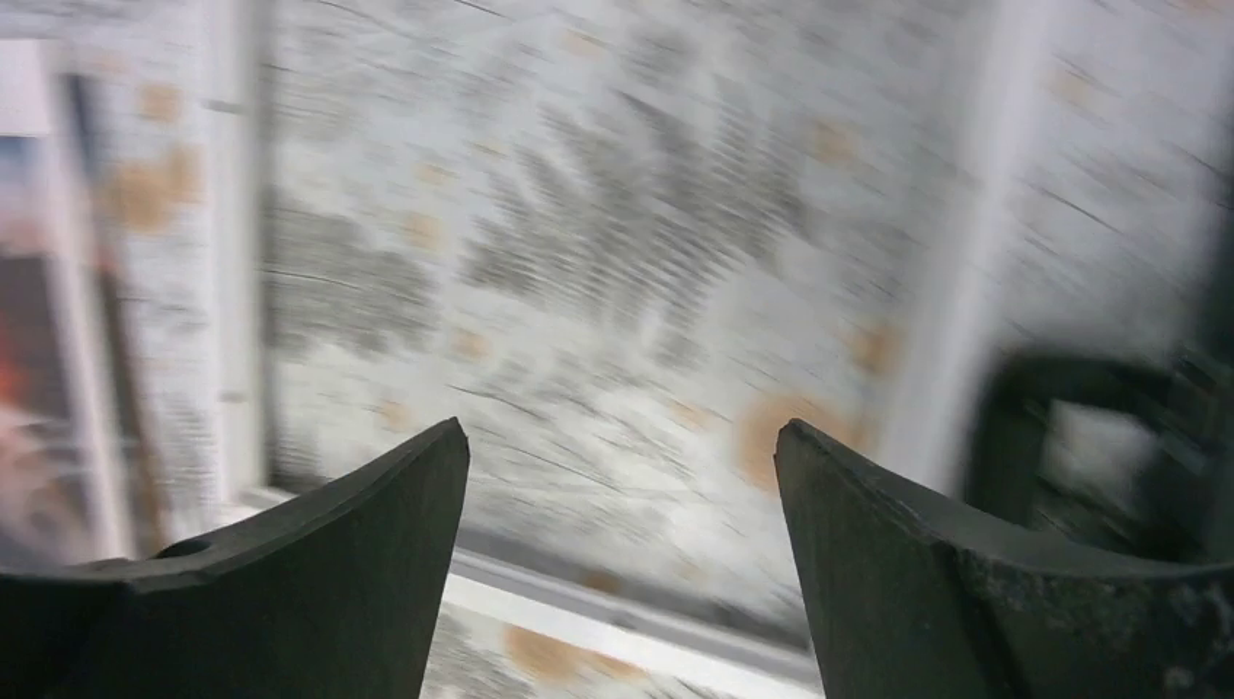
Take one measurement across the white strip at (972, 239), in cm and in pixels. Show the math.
Real size ≈ 2.4 cm
Edges: (939, 232), (1007, 248)
Apparent size = sqrt((1007 - 939)^2 + (248 - 232)^2) = 70 px
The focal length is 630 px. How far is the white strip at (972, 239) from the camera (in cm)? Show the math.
Distance from the camera = focal length * real size / apparent size = 630 * 2.4 / 70 = 21.6 cm
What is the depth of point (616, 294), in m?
0.272
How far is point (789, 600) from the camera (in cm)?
28.0
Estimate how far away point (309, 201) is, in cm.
30.7
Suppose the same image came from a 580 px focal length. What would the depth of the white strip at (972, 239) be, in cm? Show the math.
Distance from the camera = focal length * real size / apparent size = 580 * 2.4 / 70 = 19.9 cm
